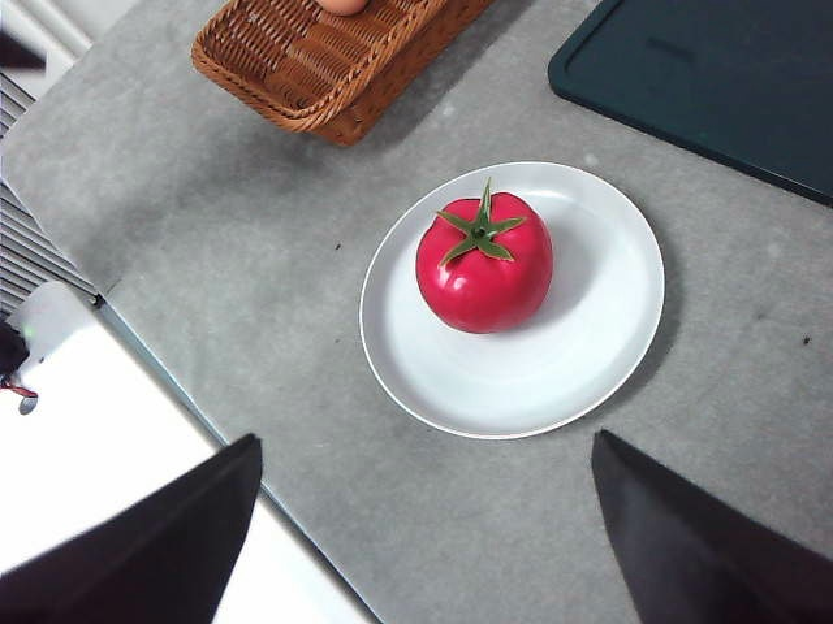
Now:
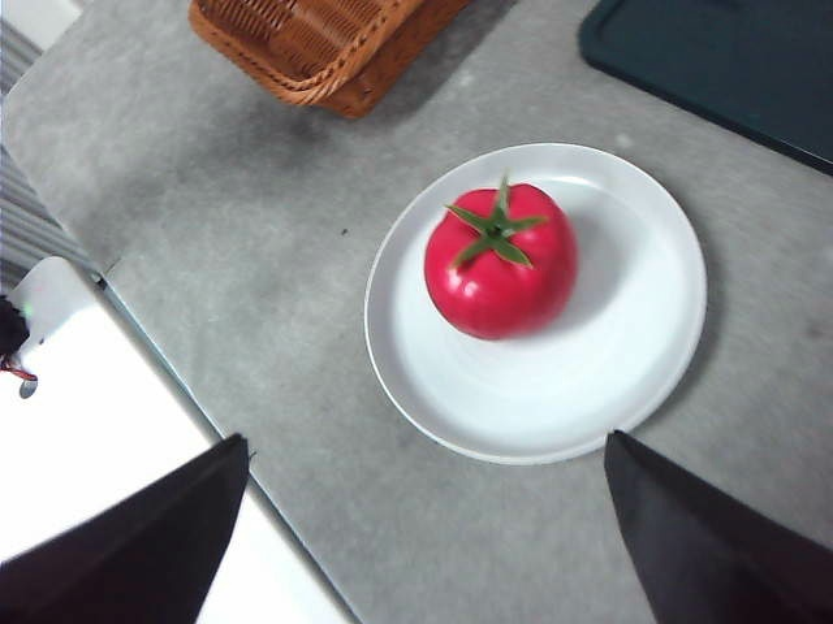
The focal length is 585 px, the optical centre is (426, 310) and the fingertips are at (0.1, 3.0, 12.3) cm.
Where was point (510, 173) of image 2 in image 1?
[490, 189]
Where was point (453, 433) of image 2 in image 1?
[444, 418]
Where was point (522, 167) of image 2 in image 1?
[500, 183]
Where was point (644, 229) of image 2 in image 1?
[611, 234]
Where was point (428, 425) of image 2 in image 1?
[421, 412]
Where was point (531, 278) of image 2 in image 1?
[513, 272]
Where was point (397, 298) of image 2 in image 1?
[389, 302]
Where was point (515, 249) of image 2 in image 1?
[498, 247]
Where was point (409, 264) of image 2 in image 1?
[399, 272]
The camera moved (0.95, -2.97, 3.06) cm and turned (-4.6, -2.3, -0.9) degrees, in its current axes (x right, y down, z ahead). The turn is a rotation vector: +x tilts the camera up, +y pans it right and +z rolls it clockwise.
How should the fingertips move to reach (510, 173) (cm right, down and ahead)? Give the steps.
In image 1: (490, 189)
Lens distortion: small
Corrected for the turn = (490, 189) rotated by (4.6, 2.3, 0.9) degrees = (518, 140)
Shift in y = 140 - 173 = -33 px
Pixels from centre = 140 - 310 = -170 px
Depth = (focal length × move down - pixels from centre × move ahead) / shift = (585 × (-2.97) - (-170) × 3.06) / (-33) = (-1737.45 - (-520.2)) / (-33) = -1217.25 / (-33) = 36.9 cm
Right of the camera = (x - centre x) × depth / focal length = (510 - 426) × 36.9 / 585 = 5.3 cm
Down from the camera = (y - centre y) × depth / focal length = (173 - 310) × 36.9 / 585 = -8.6 cm
Offset = (right, down, depth) - fingertips = (5.3, -8.6, 36.9) - (0.1, 3.0, 12.3) = (5.2, -11.6, 24.6) cm
Between the fingers? no
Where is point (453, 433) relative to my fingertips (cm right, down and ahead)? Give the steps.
In image 1: (444, 418)
Lens distortion: small
Corrected for the turn = (444, 418) rotated by (4.6, 2.3, 0.9) degrees = (466, 371)
Shift in y = 371 - 433 = -62 px
Pixels from centre = 371 - 310 = 61 px
Depth = (focal length × move down - pixels from centre × move ahead) / shift = (585 × (-2.97) - 61 × 3.06) / (-62) = (-1737.45 - 186.66) / (-62) = -1924.11 / (-62) = 31.0 cm
Right of the camera = (x - centre x) × depth / focal length = (453 - 426) × 31.0 / 585 = 1.4 cm
Down from the camera = (y - centre y) × depth / focal length = (433 - 310) × 31.0 / 585 = 6.5 cm
Offset = (right, down, depth) - fingertips = (1.4, 6.5, 31.0) - (0.1, 3.0, 12.3) = (1.3, 3.5, 18.7) cm
Between the fingers? no
